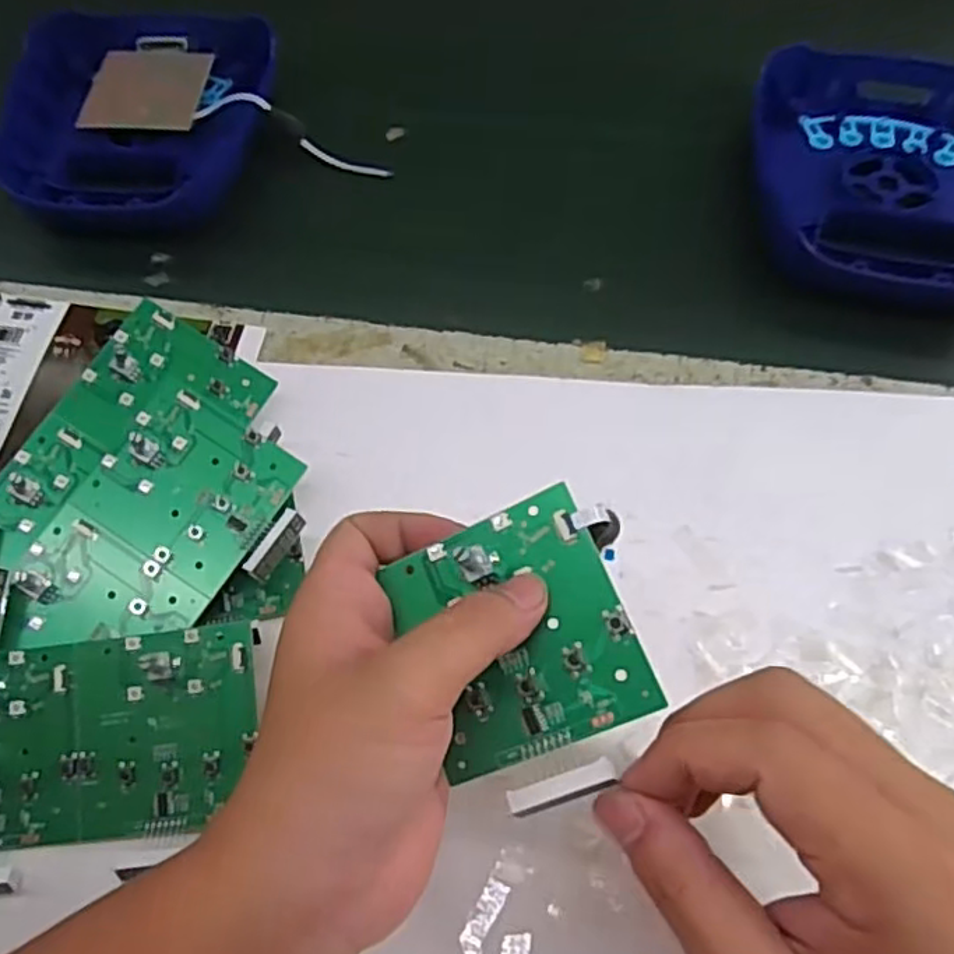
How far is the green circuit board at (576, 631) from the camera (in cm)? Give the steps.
Edges: (487, 518), (569, 746)
Actual size ~ 8.0 cm
Size in pixels = sqrt((569 - 487)**2 + (746 - 518)**2) = 242 px
Focal length ~ 800 px
Depth = focal length * actual size / size in pixels = 800 * 8.0 / 242 = 26.4 cm
